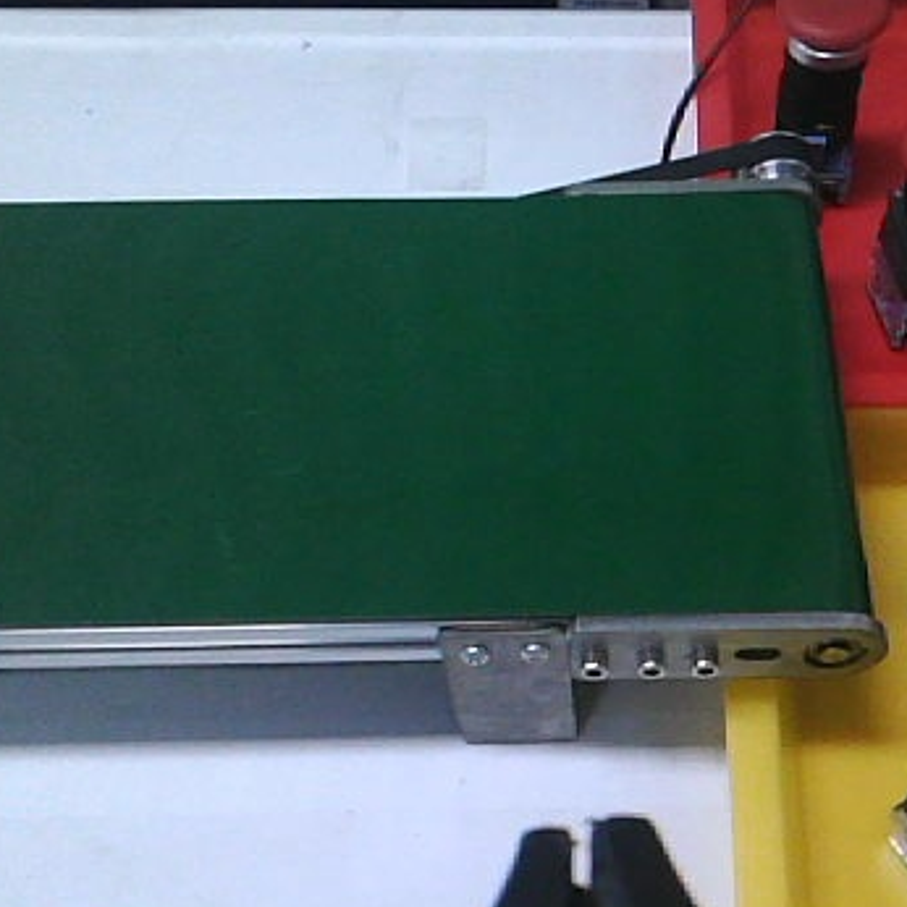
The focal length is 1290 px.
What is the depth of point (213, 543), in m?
0.339
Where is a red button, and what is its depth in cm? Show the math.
Pixel: (829, 27)
Edge pixels: (777, 13), (889, 13)
Size in pixels = 889 − 777 = 112 px
True size ≈ 3.7 cm
Depth = focal length × true size ÷ size in pixels = 1290 × 3.7 ÷ 112 = 42.6 cm
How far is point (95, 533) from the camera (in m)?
0.341
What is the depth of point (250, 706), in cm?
39.2
